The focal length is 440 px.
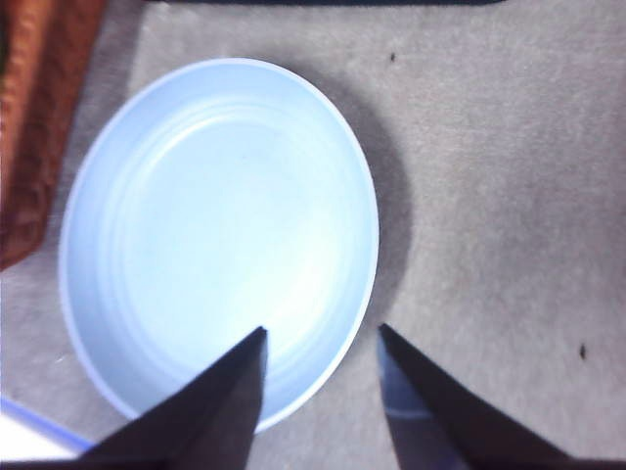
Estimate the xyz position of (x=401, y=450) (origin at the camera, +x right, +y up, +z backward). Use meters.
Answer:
(0.018, -0.048, -0.099)

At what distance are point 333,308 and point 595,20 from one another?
183mm

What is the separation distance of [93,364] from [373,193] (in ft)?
0.586

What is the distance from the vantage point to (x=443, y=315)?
209 millimetres

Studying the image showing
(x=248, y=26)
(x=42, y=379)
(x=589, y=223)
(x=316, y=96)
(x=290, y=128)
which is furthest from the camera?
(x=42, y=379)

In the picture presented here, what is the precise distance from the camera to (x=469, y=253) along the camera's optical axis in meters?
0.209

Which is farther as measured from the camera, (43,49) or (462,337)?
(43,49)

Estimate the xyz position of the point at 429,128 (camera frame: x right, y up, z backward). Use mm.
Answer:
(55, 53, -224)

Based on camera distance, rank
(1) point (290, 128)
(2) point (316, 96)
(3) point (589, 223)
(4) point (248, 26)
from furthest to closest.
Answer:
(4) point (248, 26) → (1) point (290, 128) → (2) point (316, 96) → (3) point (589, 223)

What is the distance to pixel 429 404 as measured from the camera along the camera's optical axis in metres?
0.081

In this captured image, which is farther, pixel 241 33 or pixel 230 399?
pixel 241 33

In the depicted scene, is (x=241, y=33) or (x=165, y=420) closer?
(x=165, y=420)

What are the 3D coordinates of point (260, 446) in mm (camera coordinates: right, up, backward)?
(-32, -112, -235)

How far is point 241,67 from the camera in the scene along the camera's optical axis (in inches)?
9.52

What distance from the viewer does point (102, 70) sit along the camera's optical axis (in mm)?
318

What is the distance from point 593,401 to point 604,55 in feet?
0.494

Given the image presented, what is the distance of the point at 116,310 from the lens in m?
0.266

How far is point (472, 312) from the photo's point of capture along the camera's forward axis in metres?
0.205

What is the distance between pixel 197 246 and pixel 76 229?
0.238 ft

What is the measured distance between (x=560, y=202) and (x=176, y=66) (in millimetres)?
243

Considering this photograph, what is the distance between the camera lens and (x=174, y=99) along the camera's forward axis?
10.43 inches

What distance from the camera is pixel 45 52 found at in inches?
10.75

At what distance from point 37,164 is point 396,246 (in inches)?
9.51
